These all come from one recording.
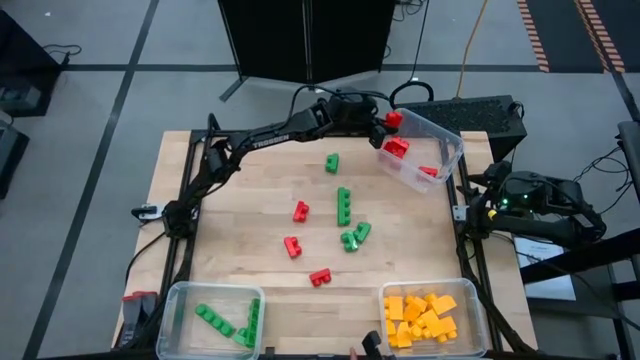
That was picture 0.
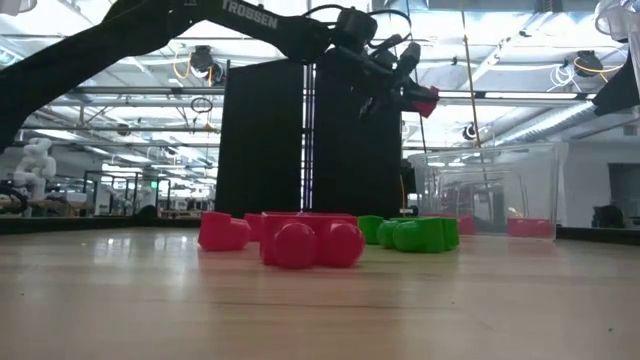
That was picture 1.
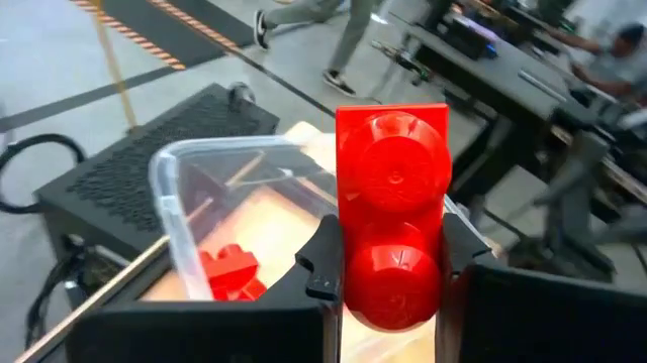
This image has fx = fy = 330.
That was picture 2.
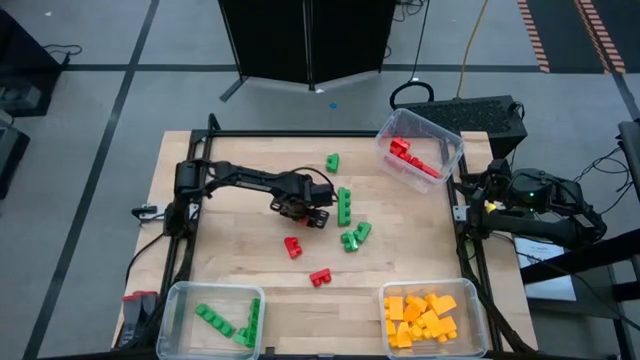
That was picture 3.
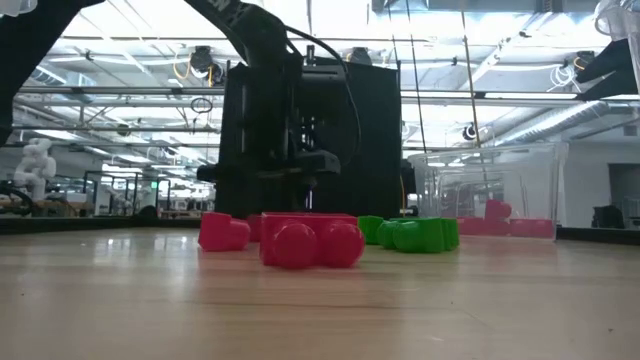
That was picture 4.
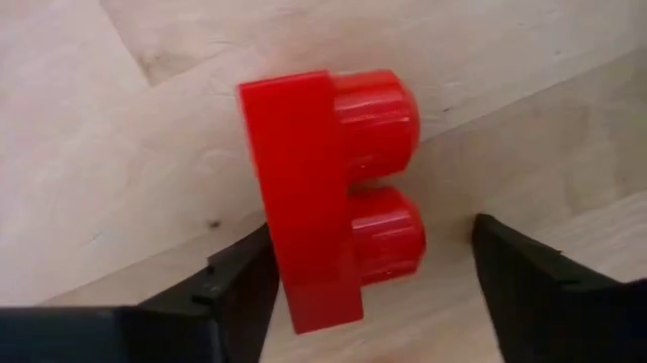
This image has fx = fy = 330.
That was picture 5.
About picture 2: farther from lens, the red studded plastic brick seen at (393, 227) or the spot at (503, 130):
spot at (503, 130)
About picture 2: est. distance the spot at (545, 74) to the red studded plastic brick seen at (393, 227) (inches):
44.0
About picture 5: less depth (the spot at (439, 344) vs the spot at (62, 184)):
spot at (62, 184)
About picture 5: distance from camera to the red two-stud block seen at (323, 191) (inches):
2.5
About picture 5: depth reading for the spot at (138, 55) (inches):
3.0
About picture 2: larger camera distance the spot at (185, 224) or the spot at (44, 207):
spot at (44, 207)
